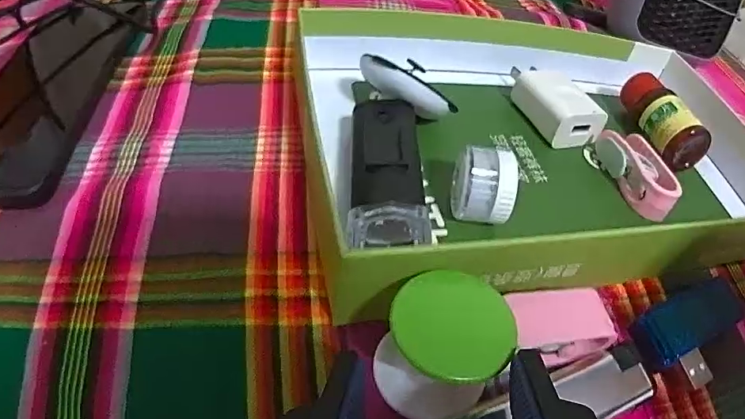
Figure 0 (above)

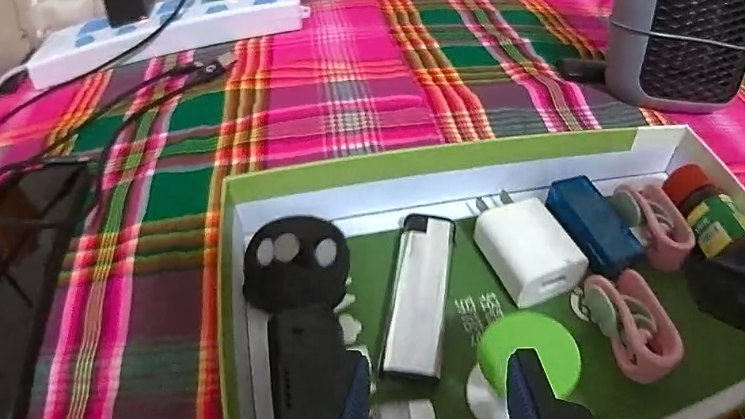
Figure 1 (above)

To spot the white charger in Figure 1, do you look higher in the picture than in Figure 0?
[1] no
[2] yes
1
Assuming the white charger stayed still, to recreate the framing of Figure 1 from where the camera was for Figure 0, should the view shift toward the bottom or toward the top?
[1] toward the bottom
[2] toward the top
2
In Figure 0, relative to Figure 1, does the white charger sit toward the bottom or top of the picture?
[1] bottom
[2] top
2
